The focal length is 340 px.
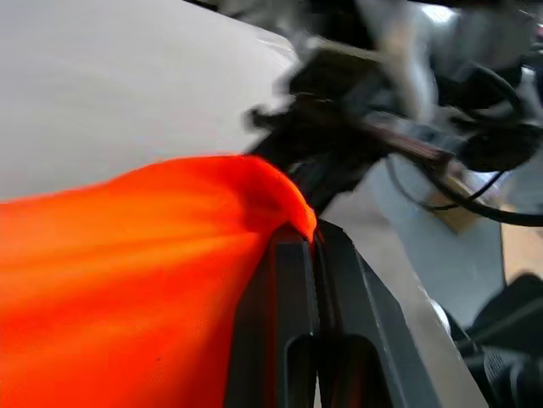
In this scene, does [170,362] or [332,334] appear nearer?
[332,334]

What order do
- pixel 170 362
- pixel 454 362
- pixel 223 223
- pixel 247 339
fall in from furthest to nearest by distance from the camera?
pixel 454 362
pixel 223 223
pixel 170 362
pixel 247 339

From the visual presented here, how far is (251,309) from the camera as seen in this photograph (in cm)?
6.3

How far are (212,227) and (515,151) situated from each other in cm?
26.1

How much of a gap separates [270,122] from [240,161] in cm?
5.2

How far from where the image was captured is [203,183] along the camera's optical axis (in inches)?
4.62

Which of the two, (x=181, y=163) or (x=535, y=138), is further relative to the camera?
(x=535, y=138)

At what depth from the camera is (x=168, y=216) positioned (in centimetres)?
10.8

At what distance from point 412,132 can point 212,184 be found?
0.247 ft

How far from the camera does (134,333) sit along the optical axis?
0.086m

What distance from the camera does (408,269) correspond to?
250 millimetres

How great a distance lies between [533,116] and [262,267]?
25.6cm

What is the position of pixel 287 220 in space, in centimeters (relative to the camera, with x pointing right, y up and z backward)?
(0.4, -0.4, -8.7)

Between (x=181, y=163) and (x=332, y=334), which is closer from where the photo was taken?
(x=332, y=334)

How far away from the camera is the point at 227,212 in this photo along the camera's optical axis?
0.109m

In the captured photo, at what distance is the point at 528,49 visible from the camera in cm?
20.2

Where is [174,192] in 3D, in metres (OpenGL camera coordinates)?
(-0.033, 0.004, -0.115)

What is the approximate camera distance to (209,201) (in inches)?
4.45

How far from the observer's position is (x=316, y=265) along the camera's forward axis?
7.3 cm

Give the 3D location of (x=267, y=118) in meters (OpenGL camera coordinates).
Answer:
(-0.002, 0.043, -0.164)

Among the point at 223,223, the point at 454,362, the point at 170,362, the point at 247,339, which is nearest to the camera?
the point at 247,339

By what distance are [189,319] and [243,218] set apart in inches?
1.35

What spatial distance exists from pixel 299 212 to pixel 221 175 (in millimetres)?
41
